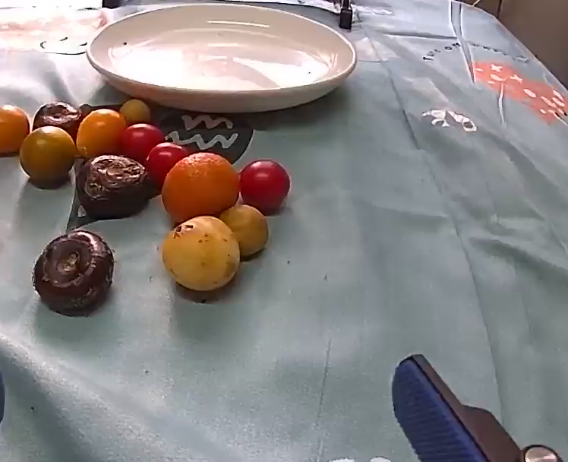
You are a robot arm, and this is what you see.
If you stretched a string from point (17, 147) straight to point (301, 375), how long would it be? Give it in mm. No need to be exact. Just about 264 mm.
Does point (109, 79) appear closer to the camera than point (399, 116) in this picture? Yes
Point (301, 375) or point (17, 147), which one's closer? Point (301, 375), I think.
